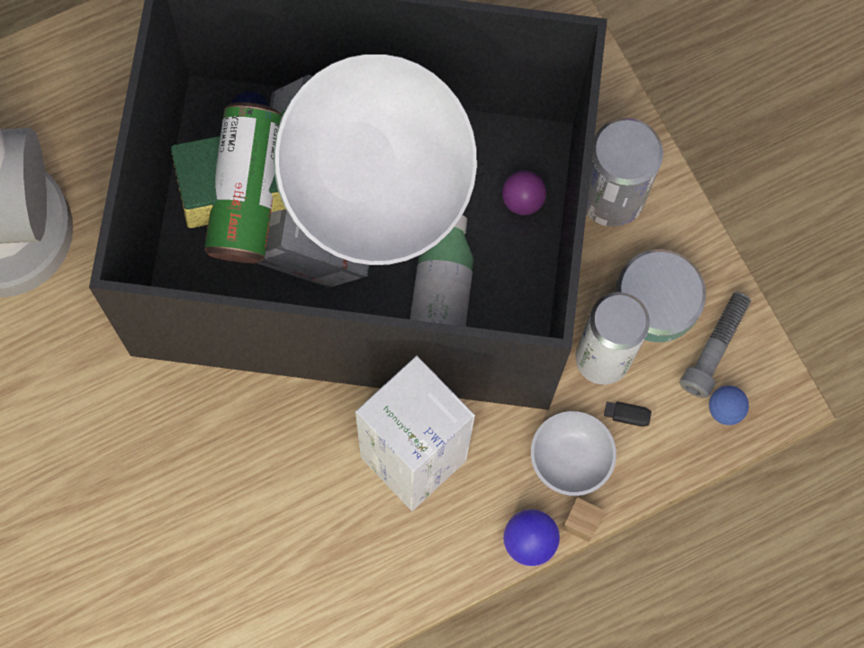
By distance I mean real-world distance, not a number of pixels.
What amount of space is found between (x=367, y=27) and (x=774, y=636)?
121.8 centimetres

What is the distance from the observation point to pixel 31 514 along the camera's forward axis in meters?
1.541

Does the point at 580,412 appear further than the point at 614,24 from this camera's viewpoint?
No

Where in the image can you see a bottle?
(445, 280)

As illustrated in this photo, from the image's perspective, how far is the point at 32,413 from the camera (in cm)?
156.7

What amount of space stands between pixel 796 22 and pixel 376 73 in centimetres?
133.5

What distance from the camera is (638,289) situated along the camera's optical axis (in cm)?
157.5

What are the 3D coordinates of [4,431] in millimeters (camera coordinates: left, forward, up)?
(401, 1562, -101)

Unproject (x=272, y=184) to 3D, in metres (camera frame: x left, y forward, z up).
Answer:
(0.140, 1.457, 0.121)

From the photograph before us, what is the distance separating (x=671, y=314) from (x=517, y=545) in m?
0.266

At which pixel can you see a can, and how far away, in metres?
(622,171), 1.514 metres

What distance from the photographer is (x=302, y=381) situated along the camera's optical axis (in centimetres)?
158.0

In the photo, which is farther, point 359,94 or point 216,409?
point 216,409

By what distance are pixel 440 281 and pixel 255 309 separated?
0.239 m

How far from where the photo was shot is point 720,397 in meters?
1.548

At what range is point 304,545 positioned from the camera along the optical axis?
1537 millimetres

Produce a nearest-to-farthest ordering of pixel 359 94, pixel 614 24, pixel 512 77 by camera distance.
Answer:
pixel 359 94, pixel 512 77, pixel 614 24

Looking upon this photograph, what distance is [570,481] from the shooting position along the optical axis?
1.553m

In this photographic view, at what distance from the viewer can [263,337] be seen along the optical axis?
1.456 meters
